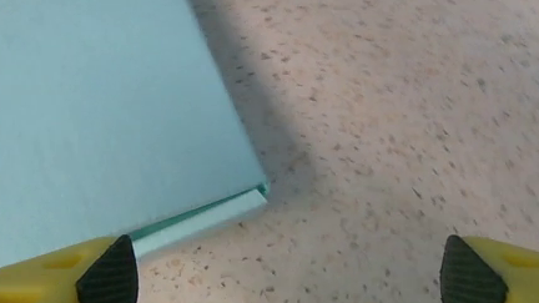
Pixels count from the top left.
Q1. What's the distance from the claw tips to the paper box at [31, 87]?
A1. I'd put it at 12.6 centimeters.

